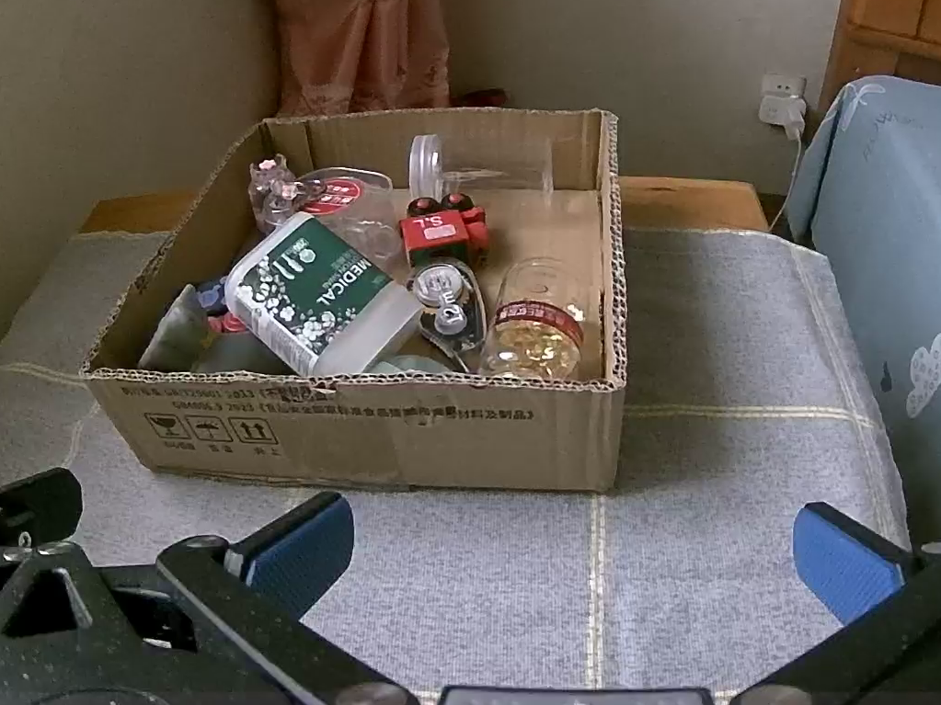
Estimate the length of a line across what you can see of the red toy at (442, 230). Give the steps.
Real size ~ 5.1 cm
Opposite edges: (400, 231), (487, 229)
Size in pixels = sqrt((487 - 400)**2 + (231 - 229)**2) = 87 px
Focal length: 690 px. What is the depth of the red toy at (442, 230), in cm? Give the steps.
Distance from the camera = focal length * real size / size in pixels = 690 * 5.1 / 87 = 40.4 cm
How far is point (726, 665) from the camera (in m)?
0.260
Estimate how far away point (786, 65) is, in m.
1.192
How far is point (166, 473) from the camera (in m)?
0.315
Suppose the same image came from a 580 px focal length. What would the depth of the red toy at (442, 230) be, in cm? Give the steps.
Distance from the camera = focal length * real size / size in pixels = 580 * 5.1 / 87 = 34.0 cm
